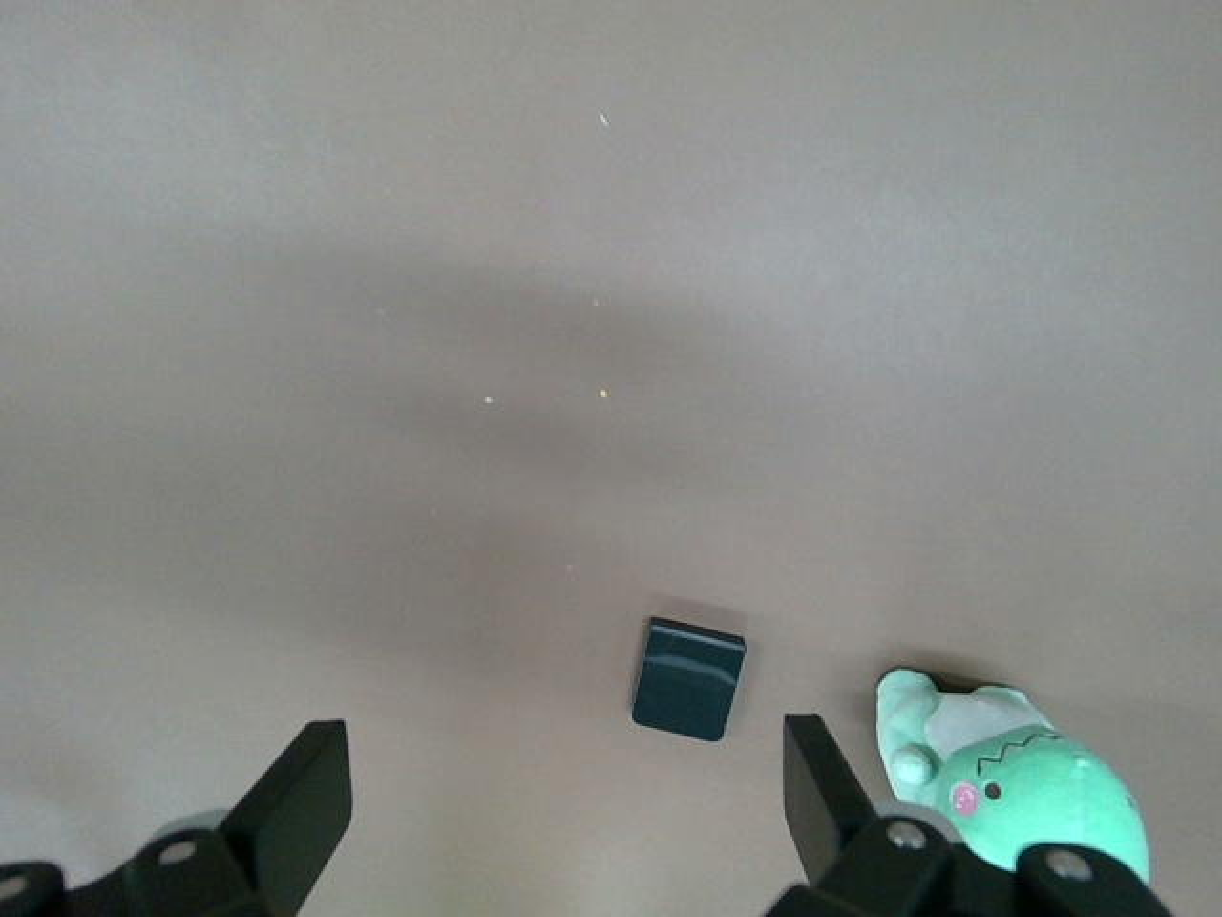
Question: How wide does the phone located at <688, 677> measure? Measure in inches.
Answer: 2.8 in

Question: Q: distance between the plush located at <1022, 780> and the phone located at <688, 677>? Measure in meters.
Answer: 0.230 m

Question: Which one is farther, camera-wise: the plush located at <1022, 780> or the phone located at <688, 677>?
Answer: The phone

